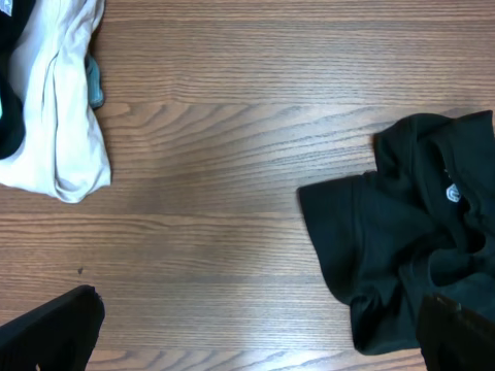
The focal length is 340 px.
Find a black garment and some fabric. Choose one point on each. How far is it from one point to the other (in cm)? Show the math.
Black garment: pixel (459, 223), depth ~ 35.8 cm
Fabric: pixel (95, 92), depth ~ 34.1 cm
Offset across the image ~ 40.7 cm
Depth offset = 35.8 - 34.1 = 1.7 cm
Total distance = sqrt(offset across the image**2 + depth offset**2) = sqrt(40.7**2 + 1.7**2) = 40.7 cm
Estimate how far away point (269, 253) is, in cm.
38.3
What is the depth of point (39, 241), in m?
0.377
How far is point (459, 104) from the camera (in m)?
0.373
